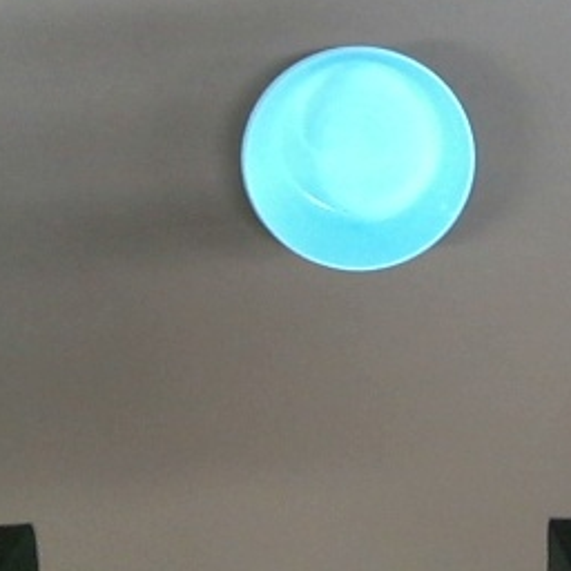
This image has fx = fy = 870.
Teleop here, how wide is the blue bowl at (357, 159) so I can set the jaws in cm? 13
